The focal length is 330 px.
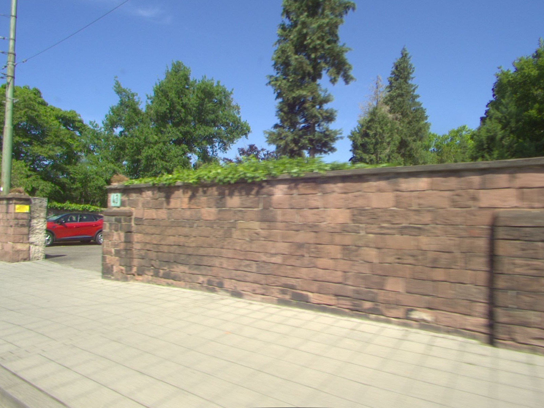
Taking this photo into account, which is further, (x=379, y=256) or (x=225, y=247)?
(x=225, y=247)

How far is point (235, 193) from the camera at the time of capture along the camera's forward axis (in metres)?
5.88

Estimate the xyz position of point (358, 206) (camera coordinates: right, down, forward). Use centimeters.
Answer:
(119, 3, 454)

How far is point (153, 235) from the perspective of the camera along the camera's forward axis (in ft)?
23.4

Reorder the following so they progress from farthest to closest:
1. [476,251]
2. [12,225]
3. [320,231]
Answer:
[12,225] > [320,231] > [476,251]

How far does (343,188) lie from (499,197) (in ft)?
6.17

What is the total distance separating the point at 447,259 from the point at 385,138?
1901 cm

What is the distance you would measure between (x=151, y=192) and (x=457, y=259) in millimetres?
5894

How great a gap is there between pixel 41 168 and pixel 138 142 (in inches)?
376

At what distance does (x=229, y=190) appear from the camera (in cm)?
595

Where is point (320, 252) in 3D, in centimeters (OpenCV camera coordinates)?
(71, 68, 481)

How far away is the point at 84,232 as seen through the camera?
57.5 feet

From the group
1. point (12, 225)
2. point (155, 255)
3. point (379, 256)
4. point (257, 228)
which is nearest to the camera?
point (379, 256)

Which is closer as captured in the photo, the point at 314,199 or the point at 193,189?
the point at 314,199

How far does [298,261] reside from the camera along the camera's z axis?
5051mm

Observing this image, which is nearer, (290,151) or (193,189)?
(193,189)

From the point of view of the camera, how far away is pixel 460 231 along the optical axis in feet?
12.2

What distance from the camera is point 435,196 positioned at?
3.99 meters

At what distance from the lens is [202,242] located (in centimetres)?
628

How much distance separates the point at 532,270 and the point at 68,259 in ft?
40.1

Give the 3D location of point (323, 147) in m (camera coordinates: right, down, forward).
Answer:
(1.86, -1.94, 11.91)

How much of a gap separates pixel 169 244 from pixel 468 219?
210 inches

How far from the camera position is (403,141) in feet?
79.1
